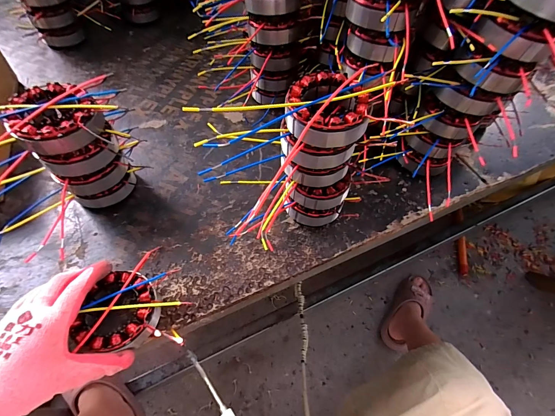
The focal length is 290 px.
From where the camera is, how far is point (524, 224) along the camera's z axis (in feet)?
3.529

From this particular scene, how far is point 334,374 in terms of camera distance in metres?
0.795

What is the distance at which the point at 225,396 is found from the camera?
757 mm

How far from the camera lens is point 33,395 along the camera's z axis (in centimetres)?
23.9

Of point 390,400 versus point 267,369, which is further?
point 267,369

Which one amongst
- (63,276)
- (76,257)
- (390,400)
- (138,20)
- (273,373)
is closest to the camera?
(63,276)

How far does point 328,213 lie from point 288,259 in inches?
3.31

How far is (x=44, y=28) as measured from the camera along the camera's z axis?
1.884 feet

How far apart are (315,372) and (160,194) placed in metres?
0.668

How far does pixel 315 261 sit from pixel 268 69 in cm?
32.7

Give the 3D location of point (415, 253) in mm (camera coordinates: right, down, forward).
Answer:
(409, 135, 849)

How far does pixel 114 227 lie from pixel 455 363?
64.0cm

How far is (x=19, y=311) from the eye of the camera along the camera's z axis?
26.6 centimetres

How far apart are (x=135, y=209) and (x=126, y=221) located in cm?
2.1

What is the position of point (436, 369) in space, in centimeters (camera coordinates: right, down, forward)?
(29.4, 30.0, 53.3)

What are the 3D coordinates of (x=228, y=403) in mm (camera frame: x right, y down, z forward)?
(-129, 516, 756)

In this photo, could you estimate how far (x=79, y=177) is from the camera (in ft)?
1.164

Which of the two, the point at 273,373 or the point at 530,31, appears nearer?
the point at 530,31

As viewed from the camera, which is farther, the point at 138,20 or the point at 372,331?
the point at 372,331

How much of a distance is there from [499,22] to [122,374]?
1009 millimetres

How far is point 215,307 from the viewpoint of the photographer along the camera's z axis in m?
0.350

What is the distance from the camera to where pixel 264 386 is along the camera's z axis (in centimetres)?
78.0

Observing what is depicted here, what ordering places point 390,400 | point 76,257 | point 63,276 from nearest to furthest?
point 63,276
point 76,257
point 390,400
